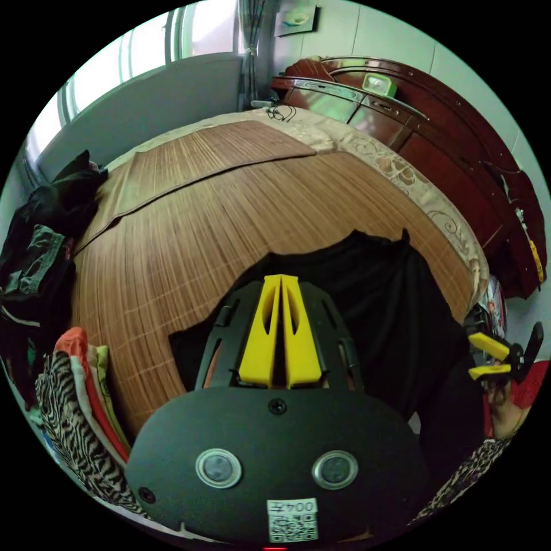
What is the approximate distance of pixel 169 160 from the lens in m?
0.51

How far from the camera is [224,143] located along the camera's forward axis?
57.0 centimetres

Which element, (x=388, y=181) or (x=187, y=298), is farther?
(x=388, y=181)

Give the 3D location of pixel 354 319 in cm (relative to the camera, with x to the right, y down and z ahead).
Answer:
(14.3, 7.1, 27.7)

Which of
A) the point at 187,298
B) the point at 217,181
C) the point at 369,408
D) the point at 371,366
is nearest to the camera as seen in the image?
the point at 369,408

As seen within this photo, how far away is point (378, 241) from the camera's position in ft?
1.18

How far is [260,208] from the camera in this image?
389mm

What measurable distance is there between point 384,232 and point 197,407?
20.42 inches

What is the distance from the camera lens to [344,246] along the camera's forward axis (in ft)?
1.16

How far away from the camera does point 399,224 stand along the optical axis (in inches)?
16.44

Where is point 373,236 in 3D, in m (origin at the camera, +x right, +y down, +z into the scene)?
(0.252, -0.115, 0.371)

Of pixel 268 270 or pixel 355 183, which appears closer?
pixel 268 270

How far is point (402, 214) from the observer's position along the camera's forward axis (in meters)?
0.44

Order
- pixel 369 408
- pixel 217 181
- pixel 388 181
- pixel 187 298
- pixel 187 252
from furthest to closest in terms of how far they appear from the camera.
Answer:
1. pixel 388 181
2. pixel 217 181
3. pixel 187 252
4. pixel 187 298
5. pixel 369 408

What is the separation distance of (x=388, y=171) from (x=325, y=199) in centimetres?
48.3

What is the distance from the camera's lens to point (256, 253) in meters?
0.33

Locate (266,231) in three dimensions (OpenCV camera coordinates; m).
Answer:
(-0.026, -0.112, 0.358)

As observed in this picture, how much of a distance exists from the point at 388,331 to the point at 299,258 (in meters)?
0.24

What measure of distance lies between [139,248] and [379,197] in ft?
2.50

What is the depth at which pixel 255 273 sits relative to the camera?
0.992ft

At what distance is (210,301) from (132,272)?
22.6cm

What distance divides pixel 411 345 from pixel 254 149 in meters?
0.82

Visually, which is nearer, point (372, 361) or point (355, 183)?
point (372, 361)
